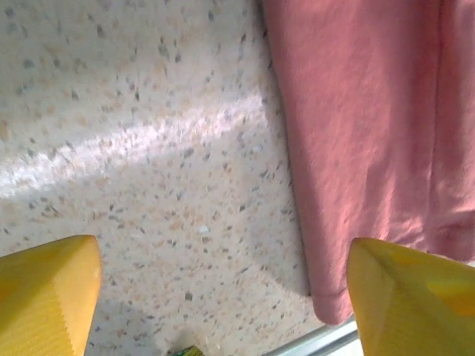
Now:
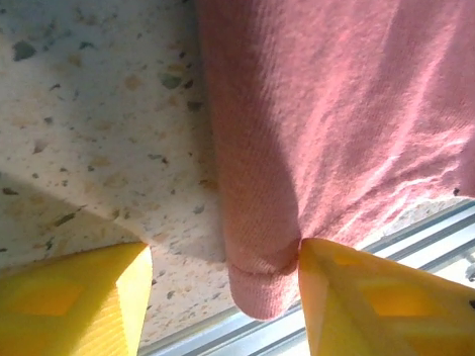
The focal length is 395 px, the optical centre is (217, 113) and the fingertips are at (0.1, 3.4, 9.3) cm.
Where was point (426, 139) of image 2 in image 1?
[399, 225]
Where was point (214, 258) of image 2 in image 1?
[302, 294]
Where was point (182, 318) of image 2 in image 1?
[287, 333]
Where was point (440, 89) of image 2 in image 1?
[397, 202]
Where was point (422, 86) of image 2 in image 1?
[388, 202]
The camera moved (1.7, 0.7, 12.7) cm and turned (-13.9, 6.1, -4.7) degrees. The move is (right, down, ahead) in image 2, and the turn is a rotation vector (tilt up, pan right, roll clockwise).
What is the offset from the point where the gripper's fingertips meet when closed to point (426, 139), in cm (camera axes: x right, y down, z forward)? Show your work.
Same point in image 1: (399, 225)
Lens distortion: small
With the camera's turn undone = (399, 225) rotated by (13.9, -6.1, 4.7) degrees = (339, 136)
Disparity in x = 339 − 426 = -87 px
Pixels from centre = 339 − 217 = 122 px
Depth = (focal length × move right − pixels from centre × move ahead) / disparity = (395 × 1.7 − 122 × 12.7) / (-87) = (671.5 − 1549.4) / (-87) = -877.9 / (-87) = 10.1 cm
Right of the camera = (x − centre x) × depth / focal length = (426 − 217) × 10.1 / 395 = 5.3 cm
Down from the camera = (y − centre y) × depth / focal length = (139 − 113) × 10.1 / 395 = 0.7 cm
Offset = (right, down, depth) − fingertips = (5.3, 0.7, 10.1) − (0.1, 3.4, 9.3) = (5.2, -2.7, 0.8) cm
If I closed now, would that point be between the fingertips? no
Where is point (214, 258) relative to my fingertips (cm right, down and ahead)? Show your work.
Same point in image 1: (302, 294)
Lens distortion: small
With the camera's turn undone = (302, 294) rotated by (13.9, -6.1, 4.7) degrees = (244, 190)
Disparity in y = 190 − 258 = -68 px
Pixels from centre = 190 − 113 = 77 px
Depth = (focal length × move down − pixels from centre × move ahead) / disparity = (395 × 0.7 − 77 × 12.7) / (-68) = (276.5 − 977.9) / (-68) = -701.4 / (-68) = 10.3 cm
Right of the camera = (x − centre x) × depth / focal length = (214 − 217) × 10.3 / 395 = -0.1 cm
Down from the camera = (y − centre y) × depth / focal length = (258 − 113) × 10.3 / 395 = 3.8 cm
Offset = (right, down, depth) − fingertips = (-0.1, 3.8, 10.3) − (0.1, 3.4, 9.3) = (-0.2, 0.4, 1.0) cm
If I closed now, would that point be between the fingertips? maybe
